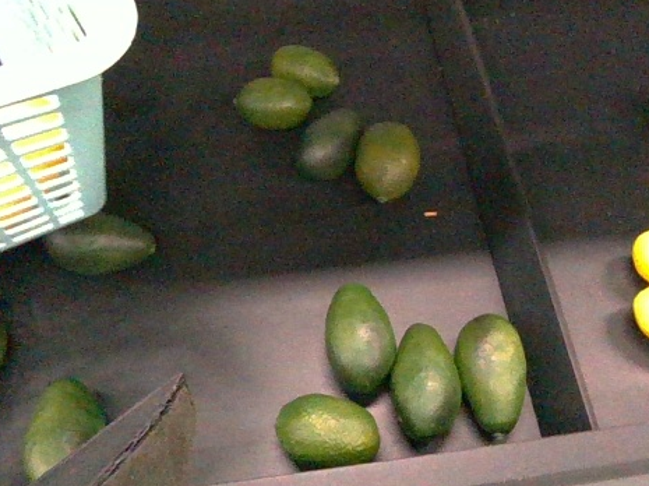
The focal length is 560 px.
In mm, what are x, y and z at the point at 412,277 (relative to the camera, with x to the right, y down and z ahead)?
(80, 31, 501)

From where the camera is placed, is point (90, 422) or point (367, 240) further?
point (367, 240)

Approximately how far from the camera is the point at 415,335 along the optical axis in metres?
0.43

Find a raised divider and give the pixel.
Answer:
(491, 201)

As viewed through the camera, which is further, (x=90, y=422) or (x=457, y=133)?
(x=457, y=133)

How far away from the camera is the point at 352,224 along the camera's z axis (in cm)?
53.6

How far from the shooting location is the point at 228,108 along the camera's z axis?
0.61m

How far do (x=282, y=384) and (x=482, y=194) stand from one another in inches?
10.37

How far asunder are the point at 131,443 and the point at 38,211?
12.08 inches

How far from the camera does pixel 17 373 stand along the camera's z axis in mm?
426

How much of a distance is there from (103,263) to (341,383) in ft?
0.69

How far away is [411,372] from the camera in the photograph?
0.40 metres

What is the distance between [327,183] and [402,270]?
12.1 cm

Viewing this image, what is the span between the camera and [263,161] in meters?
0.57

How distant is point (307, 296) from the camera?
0.49 m

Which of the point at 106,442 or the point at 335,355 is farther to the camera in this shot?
the point at 335,355

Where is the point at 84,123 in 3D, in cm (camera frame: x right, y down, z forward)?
(-11.5, -5.7, 27.7)

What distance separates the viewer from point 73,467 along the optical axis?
0.07 m
